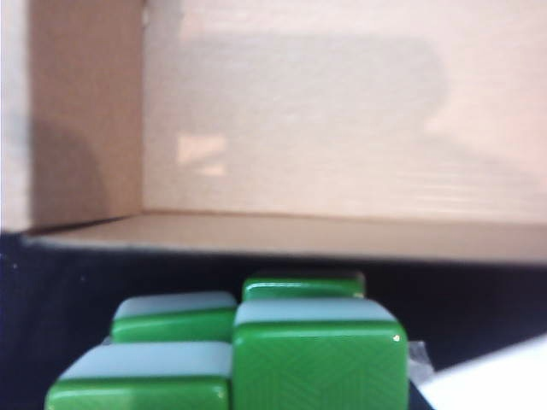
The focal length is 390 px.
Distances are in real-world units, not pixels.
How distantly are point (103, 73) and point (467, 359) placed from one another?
14.0 centimetres

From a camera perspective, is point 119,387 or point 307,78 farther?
point 307,78

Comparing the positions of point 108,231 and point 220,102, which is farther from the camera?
point 220,102

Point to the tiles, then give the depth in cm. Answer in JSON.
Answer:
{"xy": [316, 360], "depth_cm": 6.9}

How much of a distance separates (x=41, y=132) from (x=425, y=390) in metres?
0.14

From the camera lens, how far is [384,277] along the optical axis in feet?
0.42

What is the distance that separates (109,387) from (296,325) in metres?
0.03

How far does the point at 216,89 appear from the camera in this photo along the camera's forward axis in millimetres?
120

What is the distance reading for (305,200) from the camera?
12.5 cm

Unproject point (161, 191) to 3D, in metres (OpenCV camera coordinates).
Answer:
(-0.037, -0.004, 0.121)

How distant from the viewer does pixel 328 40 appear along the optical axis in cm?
12.1

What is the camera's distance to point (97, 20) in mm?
85

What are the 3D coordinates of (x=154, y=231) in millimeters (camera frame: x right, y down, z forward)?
(-29, 6, 88)

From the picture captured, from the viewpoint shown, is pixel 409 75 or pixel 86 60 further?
pixel 409 75

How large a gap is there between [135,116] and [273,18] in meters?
0.05

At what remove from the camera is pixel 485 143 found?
0.13 m

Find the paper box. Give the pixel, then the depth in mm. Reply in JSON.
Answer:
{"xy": [342, 128], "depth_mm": 124}

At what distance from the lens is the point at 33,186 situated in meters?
0.06

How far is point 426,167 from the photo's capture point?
4.98 inches
